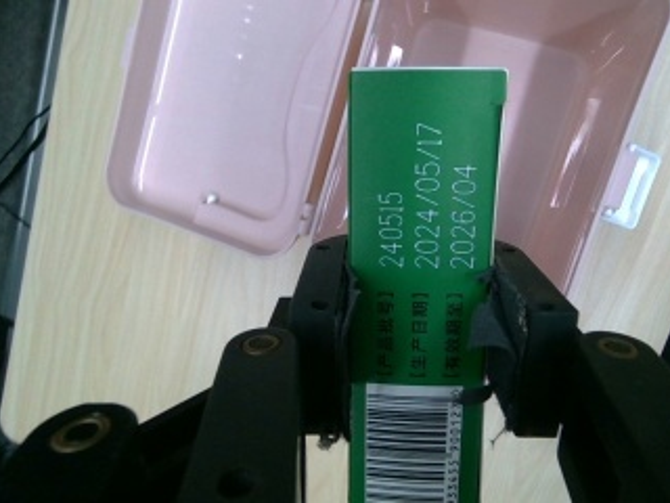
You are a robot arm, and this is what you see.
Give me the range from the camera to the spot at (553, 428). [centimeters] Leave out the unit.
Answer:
7.8
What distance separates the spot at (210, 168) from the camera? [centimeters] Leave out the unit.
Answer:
33.6
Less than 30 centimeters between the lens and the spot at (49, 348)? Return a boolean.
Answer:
false
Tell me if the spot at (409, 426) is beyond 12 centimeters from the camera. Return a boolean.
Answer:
false
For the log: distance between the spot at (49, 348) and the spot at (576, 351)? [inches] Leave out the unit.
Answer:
21.8
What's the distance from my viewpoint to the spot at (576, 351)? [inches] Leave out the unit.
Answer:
2.8
